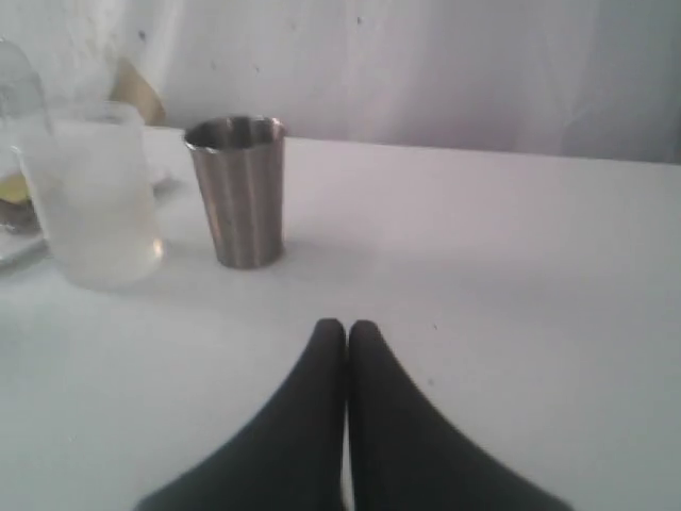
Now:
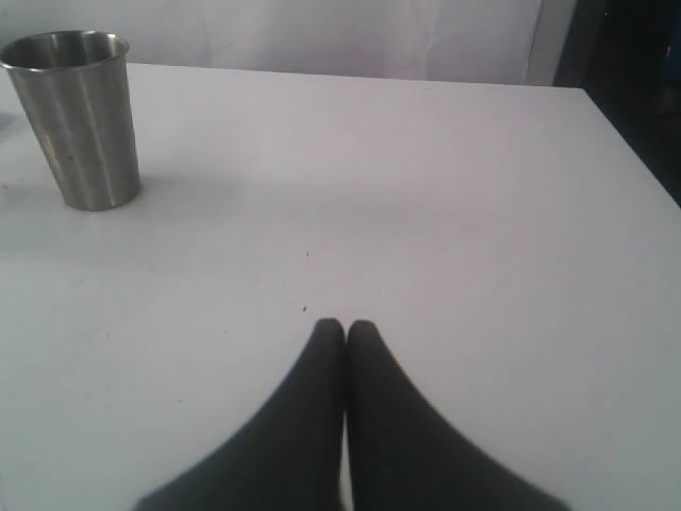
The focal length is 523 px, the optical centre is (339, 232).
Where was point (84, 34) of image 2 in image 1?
[253, 120]
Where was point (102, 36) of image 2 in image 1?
[269, 123]
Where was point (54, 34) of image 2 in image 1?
[229, 119]
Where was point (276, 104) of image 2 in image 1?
[407, 176]
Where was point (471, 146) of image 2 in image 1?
[612, 227]
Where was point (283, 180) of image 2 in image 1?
[412, 251]
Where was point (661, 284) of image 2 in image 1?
out of view
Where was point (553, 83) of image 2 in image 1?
out of view
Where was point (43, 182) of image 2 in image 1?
[202, 240]
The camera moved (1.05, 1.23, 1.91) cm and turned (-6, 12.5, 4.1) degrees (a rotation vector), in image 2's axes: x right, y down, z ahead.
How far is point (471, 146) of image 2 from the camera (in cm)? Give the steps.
In image 1: (612, 227)
Lens distortion: small
Corrected for the turn = (612, 227) rotated by (6, -12.5, -4.1) degrees = (478, 160)
Disparity in y = 160 - 146 = 14 px
Pixels from centre = 160 - 232 = -72 px
Depth = (focal length · move down - pixels from centre · move ahead) / disparity = (523 · 1.23 - (-72) · 1.91) / 14 = (643.29 - (-137.52)) / 14 = 780.81 / 14 = 55.8 cm
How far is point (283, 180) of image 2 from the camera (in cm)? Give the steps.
In image 1: (412, 251)
Lens distortion: small
Corrected for the turn = (412, 251) rotated by (6, -12.5, -4.1) degrees = (297, 195)
Disparity in y = 195 - 180 = 15 px
Pixels from centre = 195 - 232 = -37 px
Depth = (focal length · move down - pixels from centre · move ahead) / disparity = (523 · 1.23 - (-37) · 1.91) / 15 = (643.29 - (-70.67)) / 15 = 713.96 / 15 = 47.6 cm
